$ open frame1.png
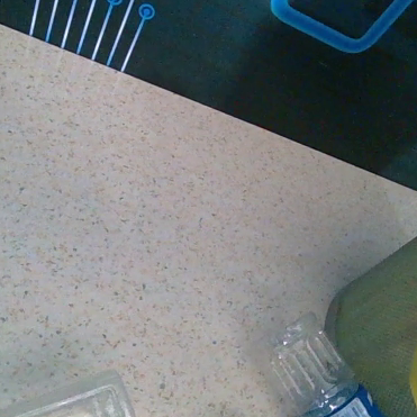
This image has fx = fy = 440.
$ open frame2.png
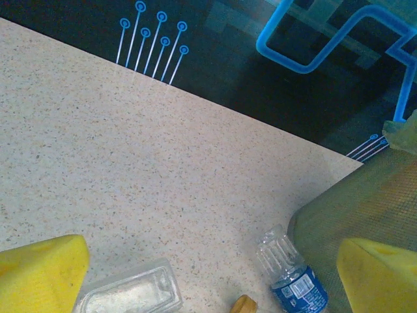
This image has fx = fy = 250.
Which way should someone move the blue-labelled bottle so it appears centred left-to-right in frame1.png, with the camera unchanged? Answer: left
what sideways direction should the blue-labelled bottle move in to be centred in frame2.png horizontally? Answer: left
